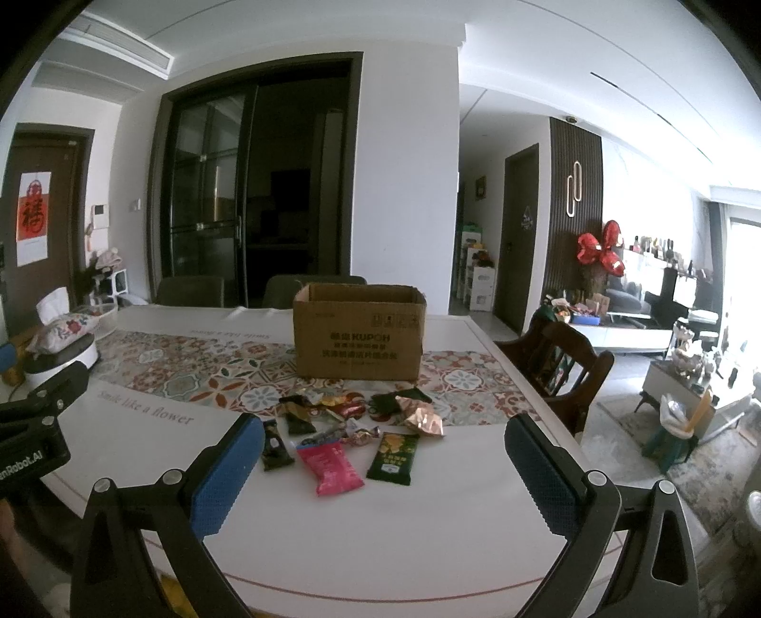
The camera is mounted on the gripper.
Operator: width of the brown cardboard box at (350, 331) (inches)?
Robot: 8.9 in, roughly.
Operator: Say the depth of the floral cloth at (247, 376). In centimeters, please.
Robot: I'd estimate 51.5 cm.
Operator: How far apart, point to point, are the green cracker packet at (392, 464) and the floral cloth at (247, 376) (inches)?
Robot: It's about 13.5 in.
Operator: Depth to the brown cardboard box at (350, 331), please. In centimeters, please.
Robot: I'd say 49.9 cm.
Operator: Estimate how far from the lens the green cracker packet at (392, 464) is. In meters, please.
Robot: I'd estimate 0.323 m.
